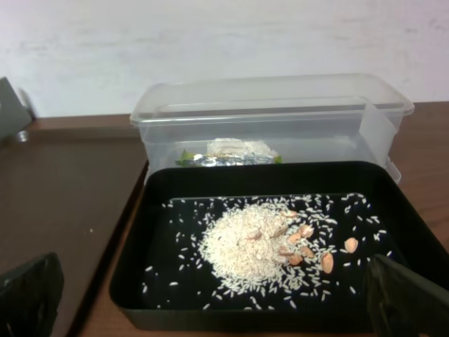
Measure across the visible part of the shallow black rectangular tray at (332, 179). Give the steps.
Real span ≈ 26.6 cm
Opposite edges: (124, 247), (441, 247)
Span in pixels = 441 − 124 = 317 px
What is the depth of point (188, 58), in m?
0.56
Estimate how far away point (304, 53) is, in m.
0.54
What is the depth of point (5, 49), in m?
0.58
